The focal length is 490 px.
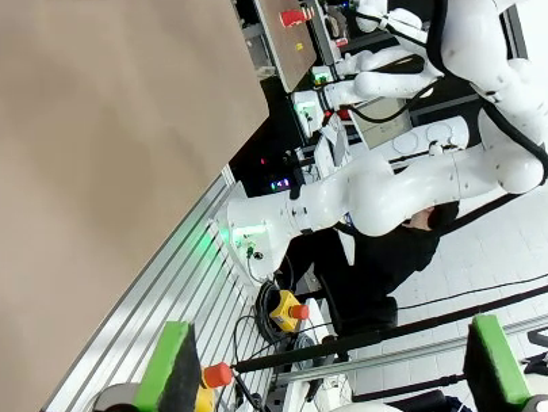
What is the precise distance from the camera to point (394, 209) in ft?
3.257

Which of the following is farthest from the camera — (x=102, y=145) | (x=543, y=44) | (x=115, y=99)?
(x=543, y=44)

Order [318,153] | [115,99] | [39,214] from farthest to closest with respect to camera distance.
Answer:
[318,153], [115,99], [39,214]

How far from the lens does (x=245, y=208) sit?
1.129 metres

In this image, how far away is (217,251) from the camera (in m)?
1.057

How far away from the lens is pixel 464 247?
11.160 feet

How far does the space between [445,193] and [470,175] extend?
6.4cm

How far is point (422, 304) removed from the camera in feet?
9.560

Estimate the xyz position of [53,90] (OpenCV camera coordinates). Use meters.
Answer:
(-0.232, -0.117, 0.467)

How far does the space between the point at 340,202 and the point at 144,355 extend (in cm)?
55.0

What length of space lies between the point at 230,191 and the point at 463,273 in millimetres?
2481

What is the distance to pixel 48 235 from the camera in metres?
0.420

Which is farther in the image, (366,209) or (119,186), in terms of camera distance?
(366,209)

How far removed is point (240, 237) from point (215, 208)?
8.6 cm

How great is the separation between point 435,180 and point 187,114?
0.511 m

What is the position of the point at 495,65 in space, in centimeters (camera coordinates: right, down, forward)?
(32.4, -20.8, 65.2)

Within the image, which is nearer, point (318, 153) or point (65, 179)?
point (65, 179)

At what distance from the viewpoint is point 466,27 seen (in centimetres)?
61.7

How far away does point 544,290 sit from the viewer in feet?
2.427

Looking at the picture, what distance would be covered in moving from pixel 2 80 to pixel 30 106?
0.137ft

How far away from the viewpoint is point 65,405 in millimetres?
540

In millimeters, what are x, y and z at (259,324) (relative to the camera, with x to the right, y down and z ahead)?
(-39, 278, 1136)

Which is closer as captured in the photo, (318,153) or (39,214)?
(39,214)
